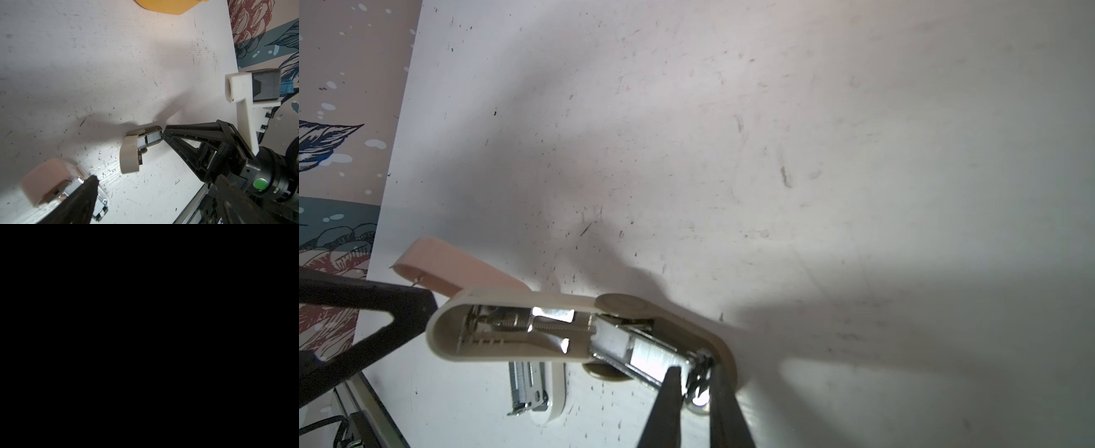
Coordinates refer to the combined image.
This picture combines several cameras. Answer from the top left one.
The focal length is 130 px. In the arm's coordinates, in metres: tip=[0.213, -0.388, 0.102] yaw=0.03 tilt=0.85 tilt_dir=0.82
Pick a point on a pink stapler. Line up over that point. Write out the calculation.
Pink stapler: at (43, 180)
Going straight down, the gripper lands at: (111, 157)
Offset right in the image ≈ -0.064 m
Offset up in the image ≈ 0.011 m, ignoring height (the point only appears below the landing spot because of the viewpoint)
Image right, in the arm's axes = (cos(yaw), sin(yaw)) = (cos(0.03), sin(0.03)) = (1.000, 0.030)
Image up, in the arm's axes = (-sin(yaw), cos(yaw)) = (-0.030, 1.000)
Move = offset right × image right + offset up × image up = -0.064 × (1.000, 0.030) + 0.011 × (-0.030, 1.000) = (-0.064, 0.009) m
Goal = tip + move = (0.213, -0.388) + (-0.064, 0.009) = (0.149, -0.379) m
Length of the move = √((-0.064)² + 0.009²) = 0.065 m
Already lined up (within 0.02 m)? 0.065 ≥ 0.02, so no
